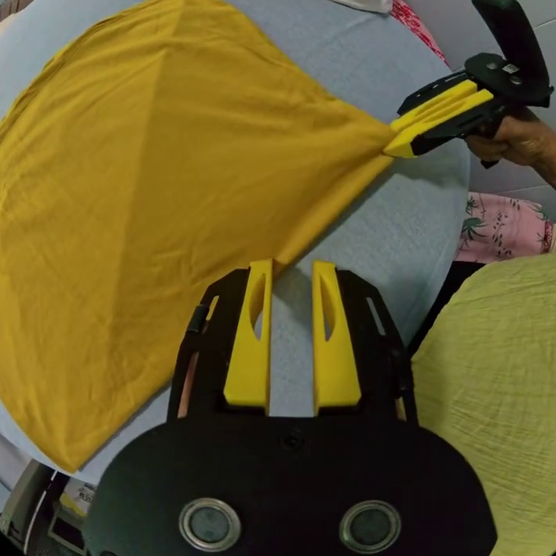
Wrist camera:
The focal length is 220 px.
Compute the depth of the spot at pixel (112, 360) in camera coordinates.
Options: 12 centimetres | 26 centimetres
12 centimetres
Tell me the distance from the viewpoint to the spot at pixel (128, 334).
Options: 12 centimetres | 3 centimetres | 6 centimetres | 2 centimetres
12 centimetres
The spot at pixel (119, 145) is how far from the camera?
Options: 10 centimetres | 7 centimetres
10 centimetres
